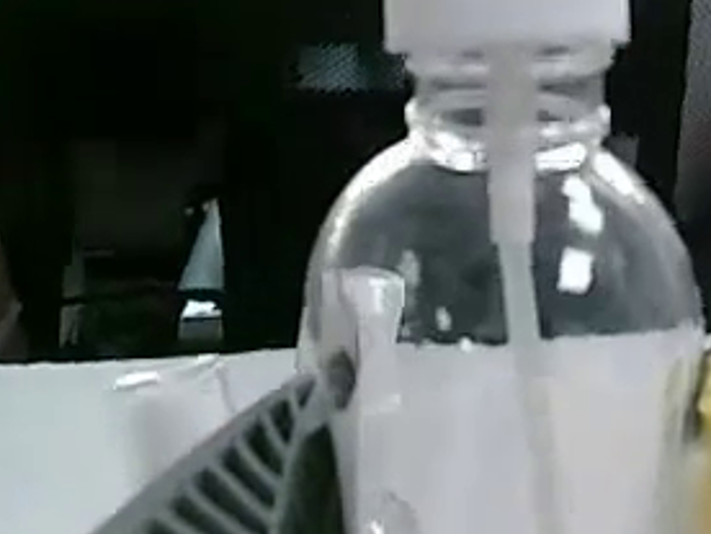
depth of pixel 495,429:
0.11 m
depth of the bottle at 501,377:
0.11 m
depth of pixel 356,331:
0.11 m
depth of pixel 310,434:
0.11 m
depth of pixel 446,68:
0.10 m
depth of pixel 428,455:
0.11 m
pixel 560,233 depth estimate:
0.11 m
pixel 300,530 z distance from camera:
0.10 m
